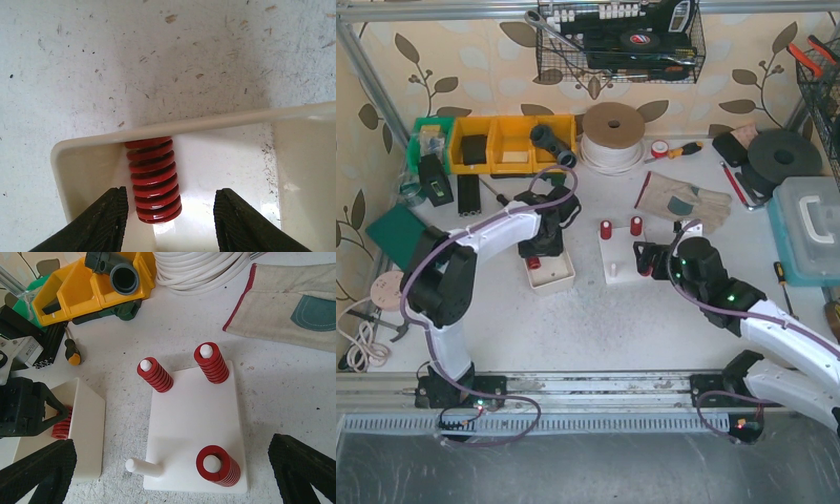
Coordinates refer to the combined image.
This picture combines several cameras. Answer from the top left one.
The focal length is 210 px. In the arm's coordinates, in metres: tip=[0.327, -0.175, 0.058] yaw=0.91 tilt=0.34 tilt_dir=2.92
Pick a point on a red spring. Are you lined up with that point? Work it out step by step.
Red spring: at (154, 181)
Going straight down, the gripper lands at: (184, 166)
Gap right in the picture ~ -0.015 m
Gap up in the picture ~ 0.000 m
Picture right, in the arm's axes = (cos(yaw), sin(yaw)) = (cos(0.91), sin(0.91)) = (0.614, 0.790)
Picture up, in the arm's axes = (-sin(yaw), cos(yaw)) = (-0.790, 0.614)
Move = gap right * picture right + gap up * picture up = -0.015 * (0.614, 0.790) + 0.000 * (-0.790, 0.614) = (-0.009, -0.012) m
Target = tip + move = (0.327, -0.175) + (-0.009, -0.012) = (0.318, -0.187) m
Length of the move = sqrt((-0.009)**2 + (-0.012)**2) = 0.015 m
Lined up (within 0.02 m)? 0.015 < 0.02, so yes
